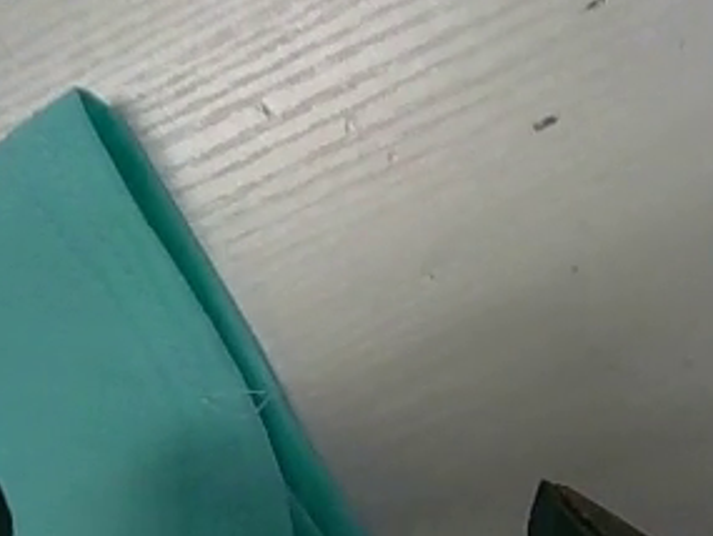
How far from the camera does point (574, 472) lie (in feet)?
0.615

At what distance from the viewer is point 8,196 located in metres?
0.191

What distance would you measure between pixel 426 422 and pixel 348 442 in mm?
16

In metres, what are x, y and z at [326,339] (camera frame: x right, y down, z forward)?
(-0.006, 0.014, 0.189)

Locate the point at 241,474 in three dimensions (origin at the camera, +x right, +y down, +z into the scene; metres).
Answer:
(-0.023, 0.041, 0.191)

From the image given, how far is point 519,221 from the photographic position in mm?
185

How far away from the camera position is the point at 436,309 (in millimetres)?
187

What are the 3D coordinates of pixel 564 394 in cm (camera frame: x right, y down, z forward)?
(3.9, 2.4, 18.6)

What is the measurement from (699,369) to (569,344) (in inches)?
0.96

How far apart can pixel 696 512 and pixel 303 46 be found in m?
0.115

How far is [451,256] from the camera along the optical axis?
18.6 centimetres

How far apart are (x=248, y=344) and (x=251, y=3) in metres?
0.063

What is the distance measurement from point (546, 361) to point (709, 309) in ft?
0.101

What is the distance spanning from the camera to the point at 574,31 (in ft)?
0.599

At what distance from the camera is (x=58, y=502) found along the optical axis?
19.5 centimetres

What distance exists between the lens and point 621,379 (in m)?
0.186

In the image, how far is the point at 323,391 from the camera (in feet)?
0.622

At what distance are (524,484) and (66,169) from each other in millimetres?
107
